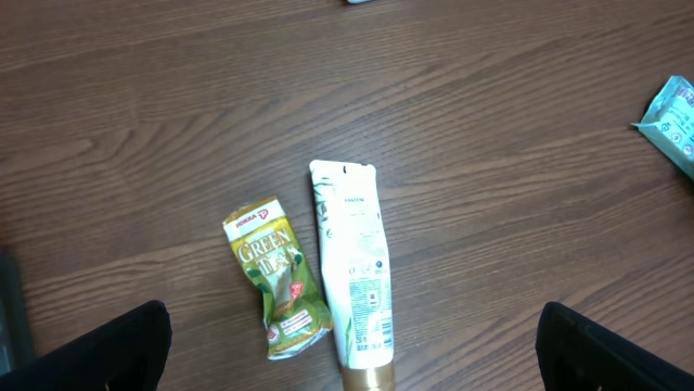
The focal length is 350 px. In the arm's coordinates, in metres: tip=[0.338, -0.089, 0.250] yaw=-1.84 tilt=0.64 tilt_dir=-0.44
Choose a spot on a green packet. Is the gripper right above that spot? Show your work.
Green packet: pixel (297, 319)
Where the gripper would land: (314, 276)
Offset right in the image ≈ -0.013 m
Offset up in the image ≈ -0.034 m
Image right, in the arm's axes = (cos(yaw), sin(yaw)) = (cos(-1.84), sin(-1.84)) = (-0.266, -0.964)
Image up, in the arm's axes = (-sin(yaw), cos(yaw)) = (0.964, -0.266)
Move = offset right · image right + offset up · image up = -0.013 · (-0.266, -0.964) + (-0.034) · (0.964, -0.266) = (-0.029, 0.022) m
Goal = tip + move = (0.338, -0.089) + (-0.029, 0.022) = (0.309, -0.067) m
Distance to move = √((-0.029)² + 0.022²) = 0.036 m
Lined up (within 0.02 m)? 0.036 ≥ 0.02, so no
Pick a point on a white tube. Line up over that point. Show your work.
White tube: pixel (355, 262)
Where the gripper would land: (314, 276)
Offset right in the image ≈ 0.036 m
Offset up in the image ≈ 0.012 m
Image right, in the arm's axes = (cos(yaw), sin(yaw)) = (cos(-1.84), sin(-1.84)) = (-0.266, -0.964)
Image up, in the arm's axes = (-sin(yaw), cos(yaw)) = (0.964, -0.266)
Move = offset right · image right + offset up · image up = 0.036 · (-0.266, -0.964) + 0.012 · (0.964, -0.266) = (0.002, -0.038) m
Goal = tip + move = (0.338, -0.089) + (0.002, -0.038) = (0.340, -0.127) m
Distance to move = √(0.002² + (-0.038)²) = 0.038 m
Lined up to begin with (within 0.02 m)? 0.038 ≥ 0.02, so no
